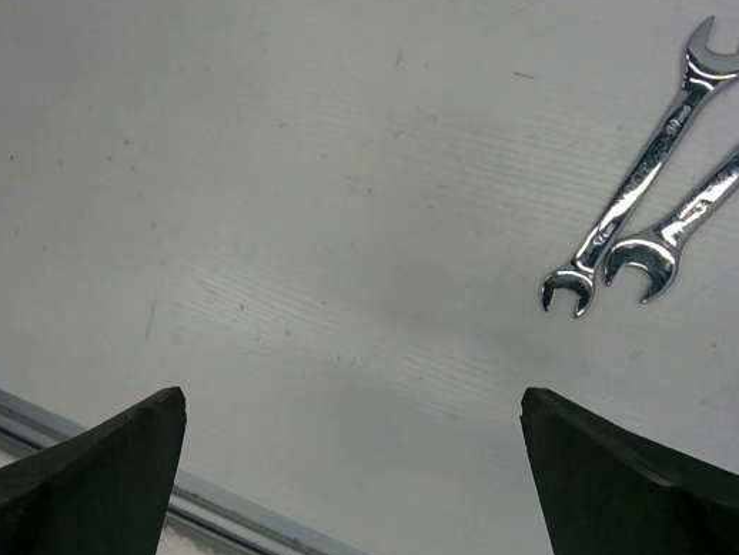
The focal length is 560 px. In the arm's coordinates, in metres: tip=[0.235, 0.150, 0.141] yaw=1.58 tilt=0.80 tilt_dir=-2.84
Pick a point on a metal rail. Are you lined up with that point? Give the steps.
Metal rail: at (323, 547)
Where the gripper would land if lowered vertically: (436, 334)
Error right in the image ≈ -0.067 m
Error up in the image ≈ -0.128 m
Image right, in the arm's axes = (cos(yaw), sin(yaw)) = (cos(1.58), sin(1.58)) = (-0.009, 1.000)
Image up, in the arm's axes = (-sin(yaw), cos(yaw)) = (-1.000, -0.009)
Move = error right × image right + error up × image up = -0.067 × (-0.009, 1.000) + (-0.128) × (-1.000, -0.009) = (0.129, -0.066) m
New position = tip + move = (0.235, 0.150) + (0.129, -0.066) = (0.364, 0.084) m
Distance to move = √(0.129² + (-0.066)²) = 0.145 m
Lined up (within 0.02 m)? 0.145 ≥ 0.02, so no
